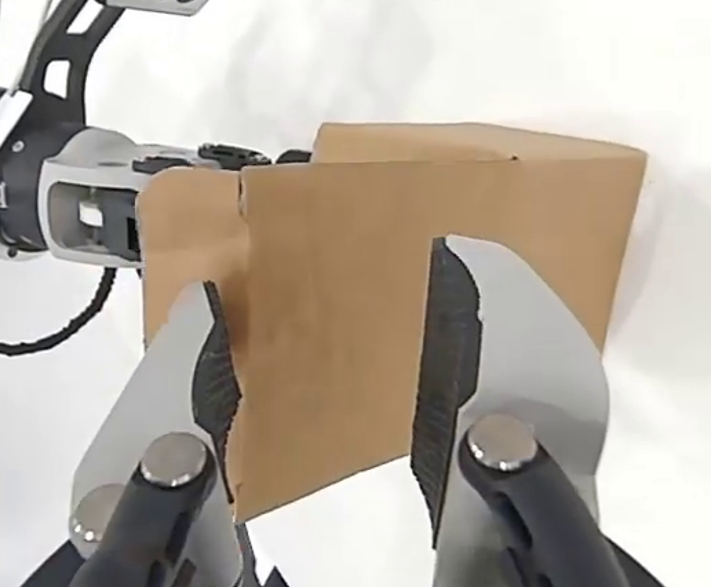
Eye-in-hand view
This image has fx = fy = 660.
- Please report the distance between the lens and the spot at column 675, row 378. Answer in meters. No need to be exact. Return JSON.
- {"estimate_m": 0.23}
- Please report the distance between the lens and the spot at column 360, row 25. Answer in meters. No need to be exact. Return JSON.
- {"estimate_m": 0.30}
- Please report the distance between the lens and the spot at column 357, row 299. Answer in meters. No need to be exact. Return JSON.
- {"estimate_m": 0.15}
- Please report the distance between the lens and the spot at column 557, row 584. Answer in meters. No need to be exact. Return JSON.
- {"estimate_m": 0.07}
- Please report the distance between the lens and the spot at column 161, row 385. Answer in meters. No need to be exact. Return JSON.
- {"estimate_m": 0.10}
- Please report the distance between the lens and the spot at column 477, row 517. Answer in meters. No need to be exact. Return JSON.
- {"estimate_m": 0.08}
